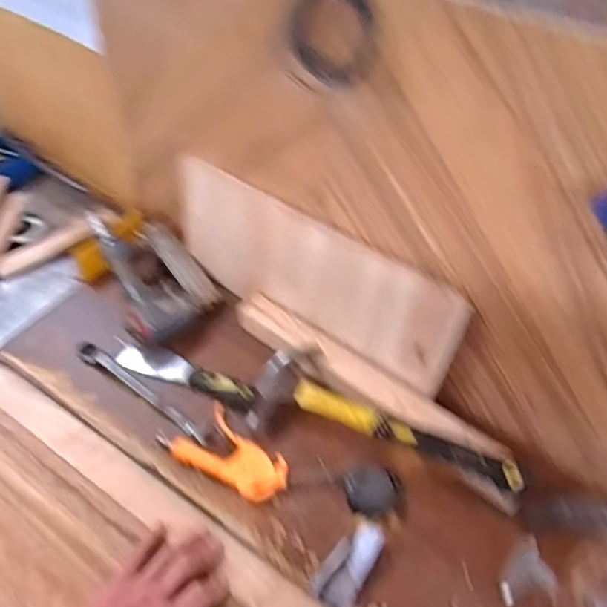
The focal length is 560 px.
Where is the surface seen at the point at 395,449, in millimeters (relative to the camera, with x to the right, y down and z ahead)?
(109, 174, 666)

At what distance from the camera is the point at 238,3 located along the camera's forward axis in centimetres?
56.3

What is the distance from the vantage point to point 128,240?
2.810 ft

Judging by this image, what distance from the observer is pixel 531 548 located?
0.624m

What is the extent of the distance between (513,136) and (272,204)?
310mm

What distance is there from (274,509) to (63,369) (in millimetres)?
361

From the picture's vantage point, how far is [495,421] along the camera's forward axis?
0.686 metres

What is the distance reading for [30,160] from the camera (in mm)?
1063

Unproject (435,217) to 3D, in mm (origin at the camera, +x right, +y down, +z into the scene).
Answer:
(138, -90, 581)

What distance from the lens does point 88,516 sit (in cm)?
61.1

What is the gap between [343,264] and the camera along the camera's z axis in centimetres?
68.1

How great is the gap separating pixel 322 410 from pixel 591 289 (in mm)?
329

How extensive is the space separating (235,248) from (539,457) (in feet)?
1.552

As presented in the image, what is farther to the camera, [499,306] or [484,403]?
[484,403]

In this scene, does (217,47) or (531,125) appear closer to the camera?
(531,125)

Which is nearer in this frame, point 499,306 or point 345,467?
point 499,306

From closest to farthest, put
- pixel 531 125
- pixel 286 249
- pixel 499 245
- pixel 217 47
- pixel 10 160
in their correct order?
pixel 531 125, pixel 499 245, pixel 217 47, pixel 286 249, pixel 10 160

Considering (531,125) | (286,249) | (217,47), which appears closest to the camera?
(531,125)

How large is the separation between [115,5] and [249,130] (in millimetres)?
242

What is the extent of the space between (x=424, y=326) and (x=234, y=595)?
35.3 cm

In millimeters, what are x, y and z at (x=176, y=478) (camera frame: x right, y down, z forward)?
(-150, 209, 665)

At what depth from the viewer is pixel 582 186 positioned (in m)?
0.464

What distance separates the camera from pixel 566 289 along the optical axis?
20.96 inches
